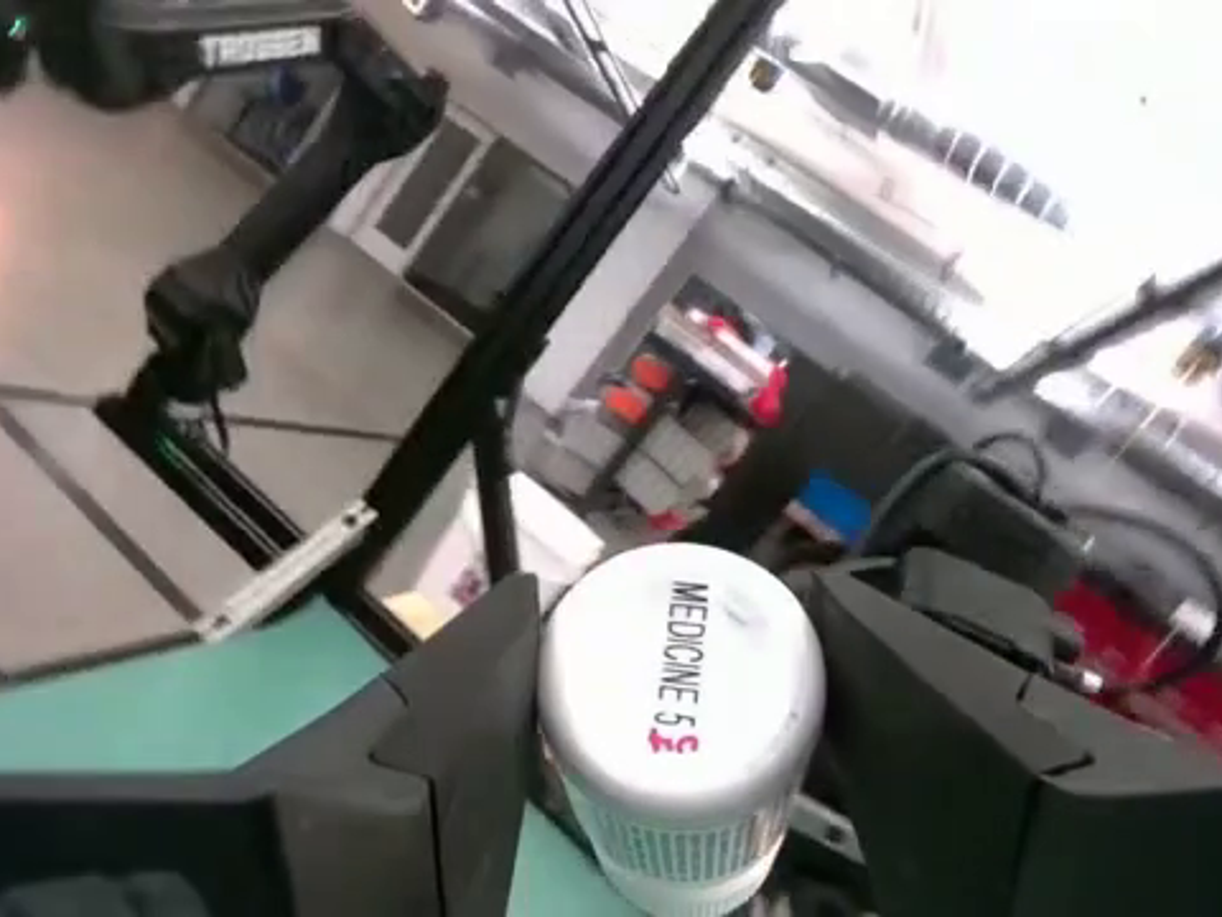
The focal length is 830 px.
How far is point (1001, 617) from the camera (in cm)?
24.4
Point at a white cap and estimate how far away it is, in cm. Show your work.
Location: (678, 650)
Opposite edges: (543, 731), (818, 731)
Apparent span = 818 - 543 = 275 px
Actual span: about 3.1 cm
Depth = focal length * actual span / apparent span = 830 * 3.1 / 275 = 9.4 cm
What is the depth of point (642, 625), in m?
0.10
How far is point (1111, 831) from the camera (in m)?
0.05
